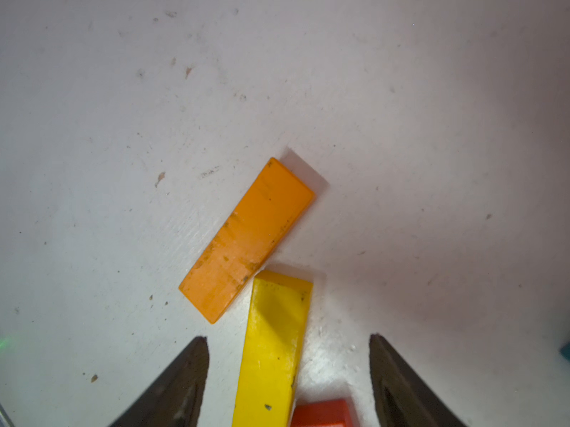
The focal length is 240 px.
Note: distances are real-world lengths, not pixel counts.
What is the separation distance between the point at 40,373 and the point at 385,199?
0.898 ft

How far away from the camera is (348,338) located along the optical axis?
128 mm

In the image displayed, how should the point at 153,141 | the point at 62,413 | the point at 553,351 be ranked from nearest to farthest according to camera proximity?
1. the point at 553,351
2. the point at 153,141
3. the point at 62,413

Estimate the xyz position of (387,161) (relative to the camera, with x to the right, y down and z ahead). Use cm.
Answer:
(5.2, -2.5, 12.0)

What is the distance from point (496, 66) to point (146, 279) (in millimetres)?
221

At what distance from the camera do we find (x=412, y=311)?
4.70 inches

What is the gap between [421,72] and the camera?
115mm

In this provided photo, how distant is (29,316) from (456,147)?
11.98 inches

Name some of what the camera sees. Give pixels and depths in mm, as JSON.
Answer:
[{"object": "orange block", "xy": [247, 240], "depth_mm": 126}]

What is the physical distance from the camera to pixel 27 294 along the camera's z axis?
189mm

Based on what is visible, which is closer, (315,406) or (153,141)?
(315,406)

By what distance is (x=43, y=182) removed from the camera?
18.1cm

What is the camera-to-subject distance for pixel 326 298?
0.131 metres

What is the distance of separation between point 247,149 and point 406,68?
0.298ft

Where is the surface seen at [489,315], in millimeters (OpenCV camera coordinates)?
(98, 46, 110)

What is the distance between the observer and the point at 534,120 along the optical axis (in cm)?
10.4

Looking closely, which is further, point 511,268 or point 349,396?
point 349,396

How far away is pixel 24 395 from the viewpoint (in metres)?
0.193
